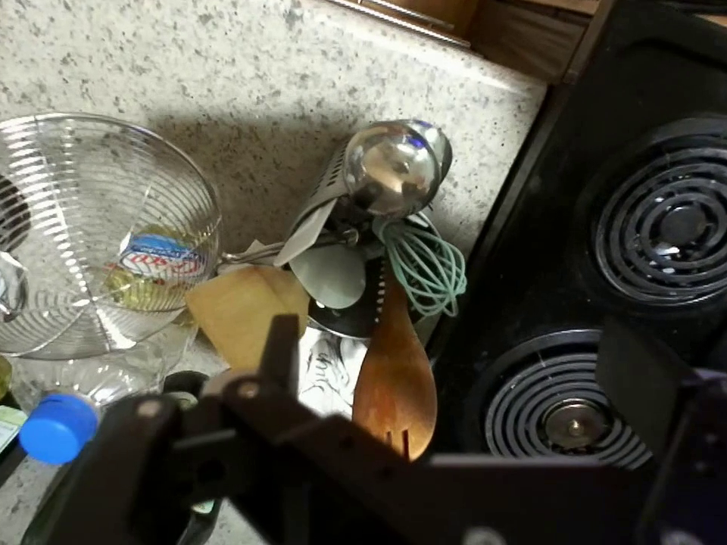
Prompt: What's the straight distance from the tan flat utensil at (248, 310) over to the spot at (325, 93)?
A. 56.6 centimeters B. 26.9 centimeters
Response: B

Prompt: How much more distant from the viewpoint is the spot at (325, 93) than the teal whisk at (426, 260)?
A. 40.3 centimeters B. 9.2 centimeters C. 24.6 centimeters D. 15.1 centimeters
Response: D

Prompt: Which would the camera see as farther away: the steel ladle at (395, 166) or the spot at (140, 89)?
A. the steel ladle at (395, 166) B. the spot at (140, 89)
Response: B

